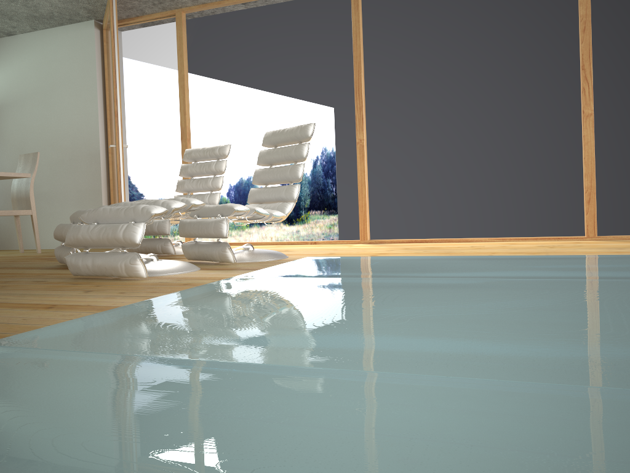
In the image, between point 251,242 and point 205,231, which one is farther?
point 251,242

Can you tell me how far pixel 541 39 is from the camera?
4468 mm

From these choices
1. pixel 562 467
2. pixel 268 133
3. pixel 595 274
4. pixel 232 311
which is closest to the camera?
pixel 562 467

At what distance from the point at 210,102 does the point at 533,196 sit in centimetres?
322

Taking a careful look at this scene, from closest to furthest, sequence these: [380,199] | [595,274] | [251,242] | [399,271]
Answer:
[595,274] < [399,271] < [380,199] < [251,242]

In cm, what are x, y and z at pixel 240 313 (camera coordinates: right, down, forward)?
(-25, 31, 181)

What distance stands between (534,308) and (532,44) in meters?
3.47

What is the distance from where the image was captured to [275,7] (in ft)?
17.3

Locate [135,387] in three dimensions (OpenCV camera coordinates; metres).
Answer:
(-0.35, 0.33, 1.07)

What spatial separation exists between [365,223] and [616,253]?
2.19 meters

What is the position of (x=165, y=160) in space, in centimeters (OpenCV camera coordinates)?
(-613, -245, 2242)

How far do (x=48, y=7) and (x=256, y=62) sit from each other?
216cm

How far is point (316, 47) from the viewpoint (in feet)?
16.9

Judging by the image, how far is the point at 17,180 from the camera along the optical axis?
555 centimetres

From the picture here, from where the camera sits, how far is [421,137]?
483 cm

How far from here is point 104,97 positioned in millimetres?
5954

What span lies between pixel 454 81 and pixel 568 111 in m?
0.95

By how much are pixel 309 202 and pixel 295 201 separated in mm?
1343

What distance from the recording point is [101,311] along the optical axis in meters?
1.95

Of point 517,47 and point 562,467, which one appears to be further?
point 517,47

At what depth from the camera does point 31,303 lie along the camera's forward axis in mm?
2186

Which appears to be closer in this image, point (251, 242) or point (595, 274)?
point (595, 274)

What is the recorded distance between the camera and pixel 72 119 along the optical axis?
5.98 m
